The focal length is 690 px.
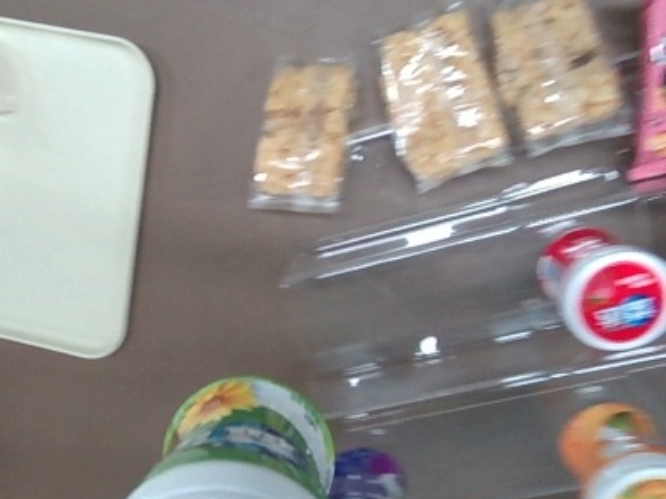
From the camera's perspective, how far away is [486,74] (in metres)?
0.49

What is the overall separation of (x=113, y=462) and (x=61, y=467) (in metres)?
0.05

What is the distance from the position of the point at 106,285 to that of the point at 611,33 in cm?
43.0

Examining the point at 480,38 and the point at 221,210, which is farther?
the point at 221,210

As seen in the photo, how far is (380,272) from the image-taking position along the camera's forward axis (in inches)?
21.86

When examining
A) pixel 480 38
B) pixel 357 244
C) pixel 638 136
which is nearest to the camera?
pixel 638 136

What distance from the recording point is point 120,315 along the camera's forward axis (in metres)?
0.58

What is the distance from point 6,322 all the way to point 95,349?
0.287ft

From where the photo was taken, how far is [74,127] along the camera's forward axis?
0.56 m

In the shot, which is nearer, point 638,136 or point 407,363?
point 638,136

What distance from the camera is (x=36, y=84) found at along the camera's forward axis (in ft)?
1.81

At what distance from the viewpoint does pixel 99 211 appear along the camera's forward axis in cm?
56.5

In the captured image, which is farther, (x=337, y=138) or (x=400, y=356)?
(x=400, y=356)

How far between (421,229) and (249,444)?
16.02 inches

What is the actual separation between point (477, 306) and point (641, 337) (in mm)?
182

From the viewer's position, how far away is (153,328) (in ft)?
1.91

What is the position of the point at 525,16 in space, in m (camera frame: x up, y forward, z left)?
(0.155, 0.492, -0.128)

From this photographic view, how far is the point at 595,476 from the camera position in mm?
348

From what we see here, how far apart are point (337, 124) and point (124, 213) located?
194 mm

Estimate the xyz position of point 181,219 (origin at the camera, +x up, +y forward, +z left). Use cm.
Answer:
(2.5, 56.3, 12.4)

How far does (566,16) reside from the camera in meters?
0.49

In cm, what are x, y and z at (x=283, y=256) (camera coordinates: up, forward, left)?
(-0.6, 56.0, 4.1)

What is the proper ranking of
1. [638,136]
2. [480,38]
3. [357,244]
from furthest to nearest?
[357,244] → [480,38] → [638,136]
